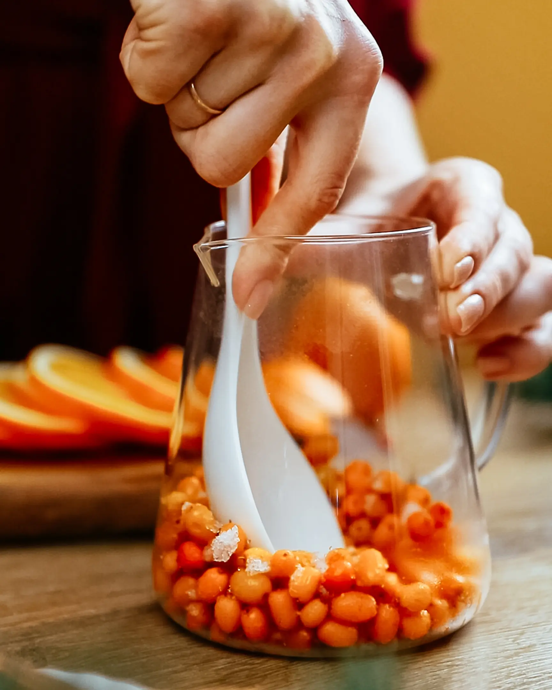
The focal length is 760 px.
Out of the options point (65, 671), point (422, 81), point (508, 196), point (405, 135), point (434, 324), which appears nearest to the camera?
point (65, 671)

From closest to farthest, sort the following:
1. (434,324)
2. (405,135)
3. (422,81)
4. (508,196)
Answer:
1. (434,324)
2. (405,135)
3. (422,81)
4. (508,196)

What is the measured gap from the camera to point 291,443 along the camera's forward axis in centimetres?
30

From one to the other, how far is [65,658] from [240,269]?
165mm

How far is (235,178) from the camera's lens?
271 millimetres

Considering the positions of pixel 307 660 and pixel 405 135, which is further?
pixel 405 135

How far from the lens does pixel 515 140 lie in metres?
1.19

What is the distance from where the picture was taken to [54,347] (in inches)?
25.4

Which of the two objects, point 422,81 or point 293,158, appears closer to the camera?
point 293,158

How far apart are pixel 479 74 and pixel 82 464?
98 cm

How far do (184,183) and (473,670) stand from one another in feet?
2.01

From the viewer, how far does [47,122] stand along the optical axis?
0.77 meters

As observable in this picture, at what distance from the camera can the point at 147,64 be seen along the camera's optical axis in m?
0.25

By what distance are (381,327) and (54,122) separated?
590mm

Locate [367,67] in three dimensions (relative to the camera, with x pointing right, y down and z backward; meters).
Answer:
(0.03, -0.10, -0.27)

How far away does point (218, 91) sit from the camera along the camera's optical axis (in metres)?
0.26

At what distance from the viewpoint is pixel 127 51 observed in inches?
10.0

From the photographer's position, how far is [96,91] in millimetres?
767

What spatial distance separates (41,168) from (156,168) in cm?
12

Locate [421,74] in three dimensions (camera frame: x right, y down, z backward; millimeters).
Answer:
(155, -288, -806)

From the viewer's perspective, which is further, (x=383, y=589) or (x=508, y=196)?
(x=508, y=196)

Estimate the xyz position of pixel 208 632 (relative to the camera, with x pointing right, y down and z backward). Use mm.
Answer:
(-27, 114, -300)

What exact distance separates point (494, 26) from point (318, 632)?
3.60 ft
